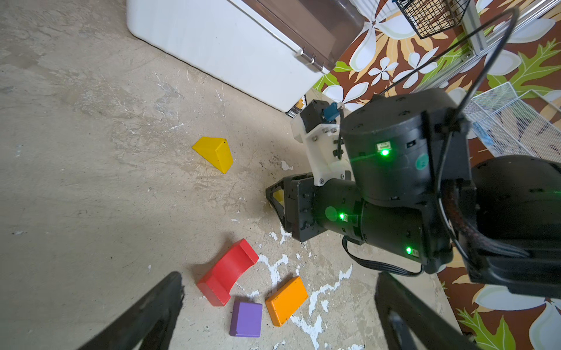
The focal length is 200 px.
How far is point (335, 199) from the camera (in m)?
0.20
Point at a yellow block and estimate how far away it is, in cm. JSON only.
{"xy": [213, 147], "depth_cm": 27.2}
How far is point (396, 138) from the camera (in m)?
0.12
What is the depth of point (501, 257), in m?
0.12
